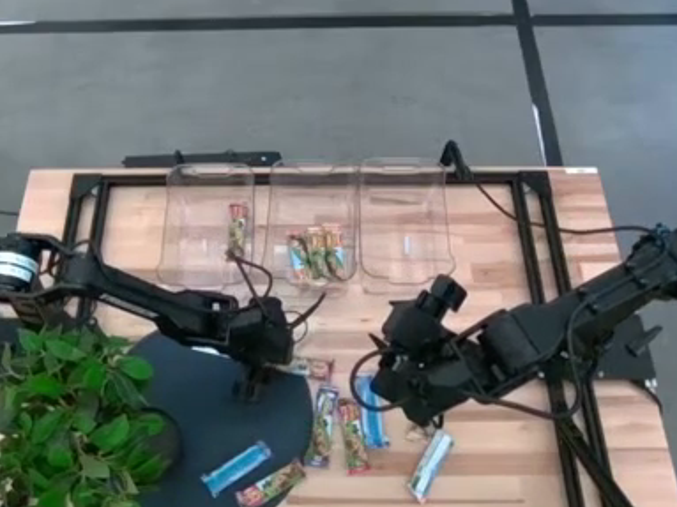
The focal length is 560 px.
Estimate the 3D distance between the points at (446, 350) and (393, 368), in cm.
9.4
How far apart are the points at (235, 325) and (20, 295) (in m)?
0.293
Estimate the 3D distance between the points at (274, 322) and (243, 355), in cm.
10.7
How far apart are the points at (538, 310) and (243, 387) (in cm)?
50.0
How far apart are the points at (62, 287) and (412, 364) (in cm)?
45.6
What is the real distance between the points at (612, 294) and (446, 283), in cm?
19.9
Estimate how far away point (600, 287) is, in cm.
61.9
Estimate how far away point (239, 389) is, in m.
0.931
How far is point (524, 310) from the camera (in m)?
0.618
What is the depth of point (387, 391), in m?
0.733
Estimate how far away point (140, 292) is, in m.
0.751
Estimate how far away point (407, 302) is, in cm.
79.5
